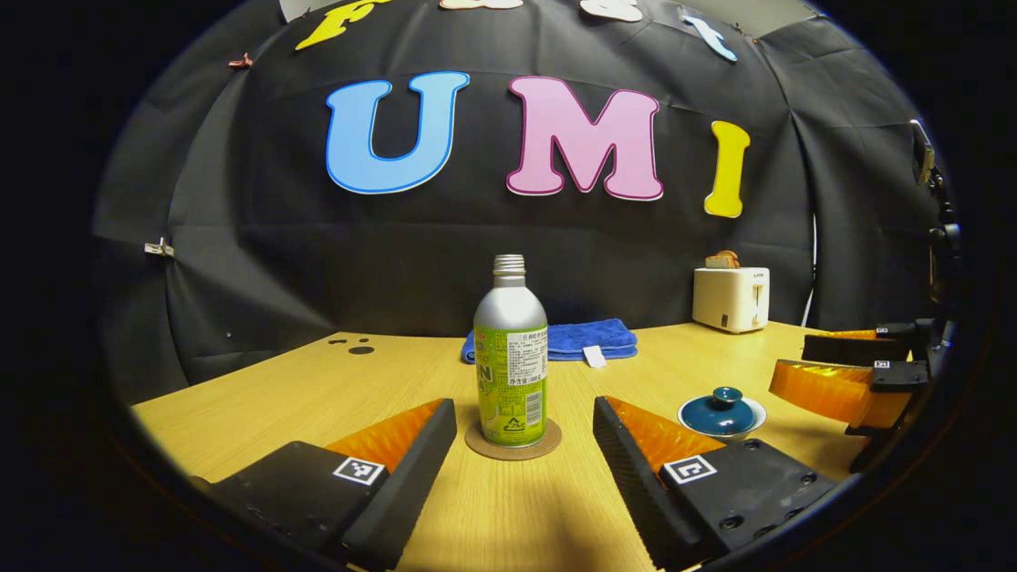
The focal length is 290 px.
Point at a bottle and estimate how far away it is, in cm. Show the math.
Pixel: (510, 325)
Edges: (475, 350), (547, 350)
Apparent size = 547 - 475 = 72 px
Actual size ≈ 6.0 cm
Depth = focal length · actual size / apparent size = 290 · 6.0 / 72 = 24.2 cm
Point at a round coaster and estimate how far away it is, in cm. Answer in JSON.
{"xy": [473, 437], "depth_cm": 24.3}
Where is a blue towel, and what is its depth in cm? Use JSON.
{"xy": [607, 334], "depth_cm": 54.9}
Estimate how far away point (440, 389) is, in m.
0.37
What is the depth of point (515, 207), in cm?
56.8
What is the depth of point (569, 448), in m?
0.23
